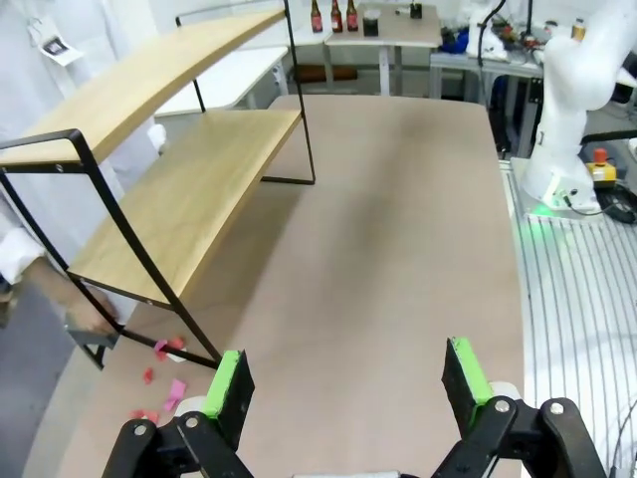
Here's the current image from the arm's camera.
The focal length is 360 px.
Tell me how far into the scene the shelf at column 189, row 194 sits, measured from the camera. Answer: about 468 millimetres
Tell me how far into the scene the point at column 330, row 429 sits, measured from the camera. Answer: about 393 millimetres
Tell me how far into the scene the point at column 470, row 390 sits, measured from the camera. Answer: about 99 millimetres
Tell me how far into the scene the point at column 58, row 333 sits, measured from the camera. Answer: about 1489 millimetres
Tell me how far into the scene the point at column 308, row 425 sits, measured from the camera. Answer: about 399 millimetres
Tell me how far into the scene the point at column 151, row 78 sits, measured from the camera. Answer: about 302 millimetres
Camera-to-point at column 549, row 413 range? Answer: about 78 millimetres
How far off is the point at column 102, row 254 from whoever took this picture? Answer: about 407 millimetres
